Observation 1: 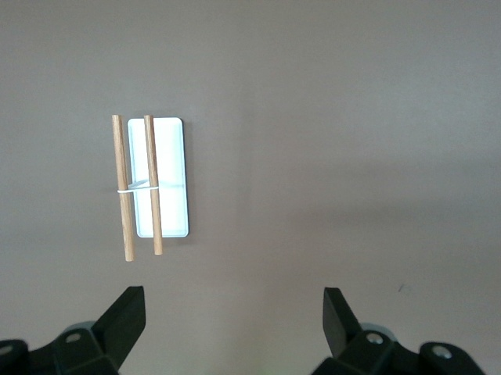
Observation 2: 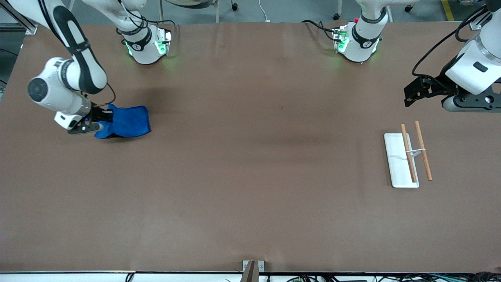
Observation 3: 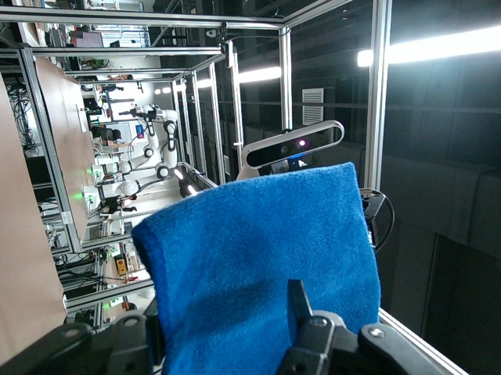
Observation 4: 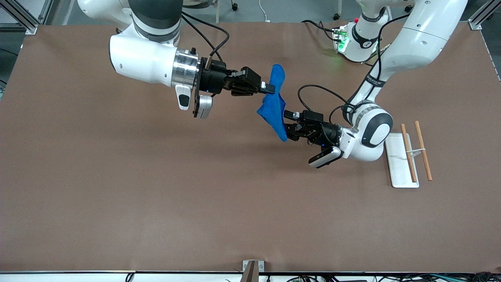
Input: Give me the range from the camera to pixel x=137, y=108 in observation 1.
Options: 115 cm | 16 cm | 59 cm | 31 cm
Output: 59 cm
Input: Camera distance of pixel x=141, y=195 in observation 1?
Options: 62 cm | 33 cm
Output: 62 cm
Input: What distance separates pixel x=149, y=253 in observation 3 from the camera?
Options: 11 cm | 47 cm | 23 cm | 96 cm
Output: 11 cm
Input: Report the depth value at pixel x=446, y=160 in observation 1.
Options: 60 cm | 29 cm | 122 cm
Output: 60 cm
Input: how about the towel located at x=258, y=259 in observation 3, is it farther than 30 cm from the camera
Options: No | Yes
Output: No
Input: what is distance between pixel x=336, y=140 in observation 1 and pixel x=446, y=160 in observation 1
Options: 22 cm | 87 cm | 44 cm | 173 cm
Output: 22 cm
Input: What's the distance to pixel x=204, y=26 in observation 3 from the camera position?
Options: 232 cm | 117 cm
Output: 117 cm
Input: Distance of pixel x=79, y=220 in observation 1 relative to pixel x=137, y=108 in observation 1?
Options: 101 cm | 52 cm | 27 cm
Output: 27 cm
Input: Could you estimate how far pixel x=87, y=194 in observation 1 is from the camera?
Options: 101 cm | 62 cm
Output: 62 cm
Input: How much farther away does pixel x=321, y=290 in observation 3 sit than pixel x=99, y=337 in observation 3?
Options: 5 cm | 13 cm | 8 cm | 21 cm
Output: 5 cm
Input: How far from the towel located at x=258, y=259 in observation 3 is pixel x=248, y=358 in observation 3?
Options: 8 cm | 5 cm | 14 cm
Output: 5 cm
